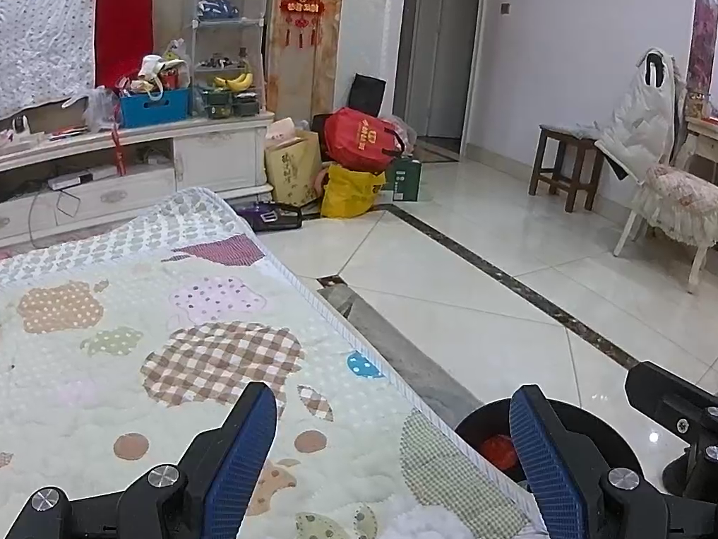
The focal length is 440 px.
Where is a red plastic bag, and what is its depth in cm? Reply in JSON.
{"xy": [361, 143], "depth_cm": 187.5}
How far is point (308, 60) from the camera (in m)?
1.996
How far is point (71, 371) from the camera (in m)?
0.290
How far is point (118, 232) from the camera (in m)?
0.533
